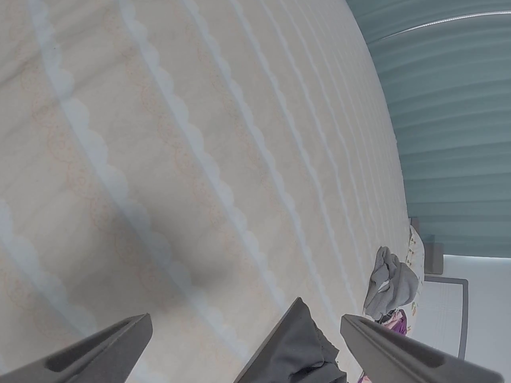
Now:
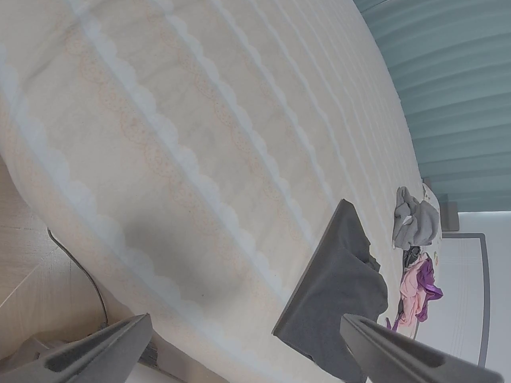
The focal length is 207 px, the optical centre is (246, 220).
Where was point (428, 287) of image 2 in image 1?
hidden
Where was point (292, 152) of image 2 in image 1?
[231, 269]
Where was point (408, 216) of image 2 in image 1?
[385, 282]
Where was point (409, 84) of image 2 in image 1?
[408, 123]
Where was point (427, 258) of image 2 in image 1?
[402, 317]
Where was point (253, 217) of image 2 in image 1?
[166, 358]
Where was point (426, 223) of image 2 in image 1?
[403, 290]
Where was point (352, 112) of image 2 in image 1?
[333, 181]
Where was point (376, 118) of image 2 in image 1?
[364, 175]
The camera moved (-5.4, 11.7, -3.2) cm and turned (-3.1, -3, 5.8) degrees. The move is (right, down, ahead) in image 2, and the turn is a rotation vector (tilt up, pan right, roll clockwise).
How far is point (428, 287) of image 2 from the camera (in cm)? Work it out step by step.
In image 1: hidden, so can't triangulate
Depth ≈ 54.4 cm
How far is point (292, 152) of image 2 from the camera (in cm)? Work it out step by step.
In image 1: (231, 269)
Lens distortion: small
With the camera's turn undone = (231, 269) rotated by (3.1, 3, -5.8) degrees = (246, 258)
Shift in y = 258 - 152 = 106 px
Pixels from centre = 258 - 220 = 38 px
Depth = (focal length · move down - pixels from centre · move ahead) / shift = (207 · 11.7 - 38 · (-3.2)) / 106 = (2421.9 - (-121.6)) / 106 = 2543.5 / 106 = 24.0 cm
